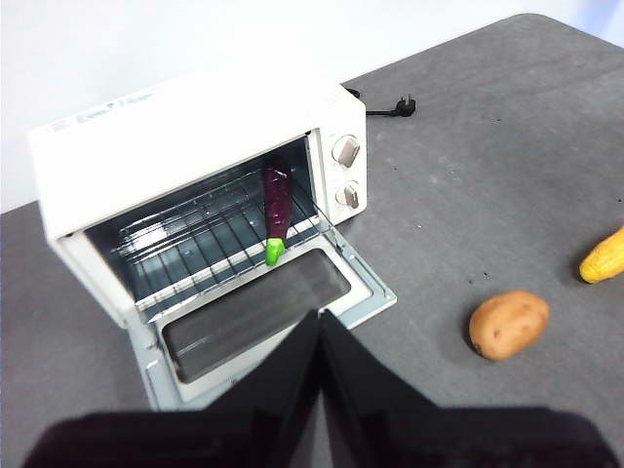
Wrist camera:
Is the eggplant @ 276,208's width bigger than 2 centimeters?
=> Yes.
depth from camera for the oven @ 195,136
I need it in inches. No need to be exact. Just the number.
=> 19
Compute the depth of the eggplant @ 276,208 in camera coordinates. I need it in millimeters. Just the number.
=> 539
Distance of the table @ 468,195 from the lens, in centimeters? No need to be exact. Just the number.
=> 68
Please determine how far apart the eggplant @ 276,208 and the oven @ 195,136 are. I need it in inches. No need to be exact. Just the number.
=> 5
